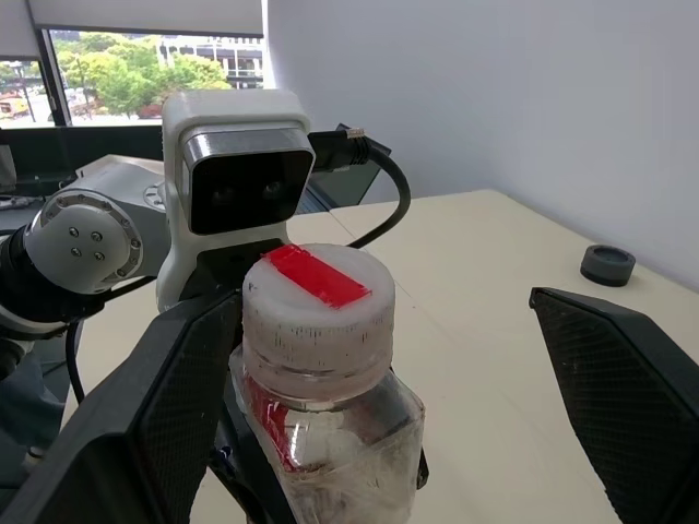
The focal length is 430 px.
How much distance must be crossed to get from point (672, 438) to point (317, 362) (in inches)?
2.49

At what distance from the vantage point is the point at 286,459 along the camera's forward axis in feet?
0.33

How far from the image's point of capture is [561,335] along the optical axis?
0.09 meters

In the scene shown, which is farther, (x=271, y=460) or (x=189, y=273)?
(x=189, y=273)

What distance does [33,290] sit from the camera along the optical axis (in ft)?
0.79

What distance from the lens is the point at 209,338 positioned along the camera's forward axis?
3.15 inches

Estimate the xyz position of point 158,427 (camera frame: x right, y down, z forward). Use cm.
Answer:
(-2.6, 2.4, 6.2)

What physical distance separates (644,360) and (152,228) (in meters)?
0.22

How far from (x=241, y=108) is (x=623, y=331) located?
114mm

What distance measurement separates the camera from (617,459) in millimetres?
73

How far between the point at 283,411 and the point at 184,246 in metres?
0.08

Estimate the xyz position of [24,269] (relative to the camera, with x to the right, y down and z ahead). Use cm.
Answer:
(-17.4, 0.4, 23.5)

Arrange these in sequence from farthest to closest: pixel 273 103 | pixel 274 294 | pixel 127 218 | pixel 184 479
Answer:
pixel 127 218
pixel 273 103
pixel 274 294
pixel 184 479

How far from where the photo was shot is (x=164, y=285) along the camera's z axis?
16.3 cm

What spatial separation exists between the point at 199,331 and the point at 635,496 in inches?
3.04

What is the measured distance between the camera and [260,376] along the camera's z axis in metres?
0.10

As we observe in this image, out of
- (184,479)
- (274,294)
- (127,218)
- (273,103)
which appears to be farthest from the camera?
(127,218)

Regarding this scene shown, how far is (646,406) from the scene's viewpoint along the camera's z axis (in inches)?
2.59

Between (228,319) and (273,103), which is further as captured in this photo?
(273,103)

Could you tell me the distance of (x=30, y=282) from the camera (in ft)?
0.78

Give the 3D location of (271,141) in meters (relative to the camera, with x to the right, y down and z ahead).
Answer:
(-0.021, -0.037, 0.131)

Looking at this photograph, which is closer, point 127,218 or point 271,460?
point 271,460
